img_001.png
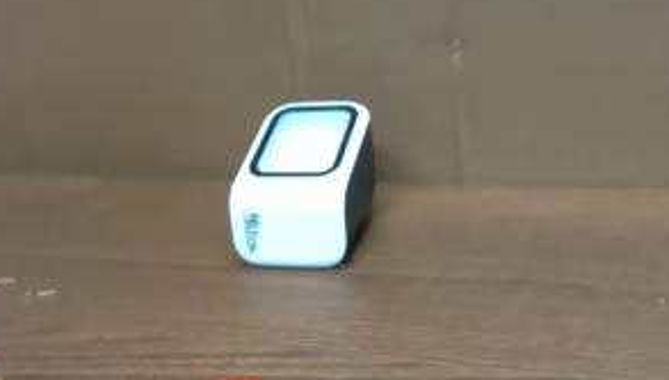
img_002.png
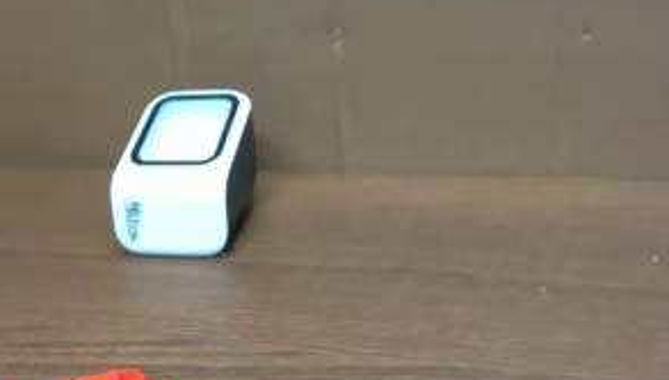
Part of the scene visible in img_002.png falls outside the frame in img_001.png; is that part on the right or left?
right
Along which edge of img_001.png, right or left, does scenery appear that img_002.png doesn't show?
left
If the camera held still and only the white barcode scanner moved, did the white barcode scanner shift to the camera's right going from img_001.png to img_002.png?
no
